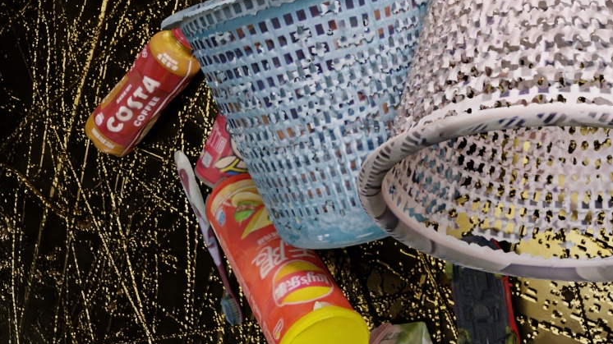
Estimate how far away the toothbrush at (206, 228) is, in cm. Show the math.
Edges: (178, 151), (237, 324)
Actual size parallel to the image plane ≈ 18.7 cm
Apparent size = √((237 − 178)² + (324 − 151)²) = 183 px
Focal length ≈ 750 px
Distance = focal length × actual size ÷ apparent size = 750 × 18.7 ÷ 183 = 76.6 cm
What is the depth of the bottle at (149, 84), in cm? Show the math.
Edges: (186, 39), (96, 147)
Actual size parallel to the image plane ≈ 14.5 cm
Apparent size = √((186 − 96)² + (147 − 39)²) = 141 px
Distance = focal length × actual size ÷ apparent size = 750 × 14.5 ÷ 141 = 77.1 cm
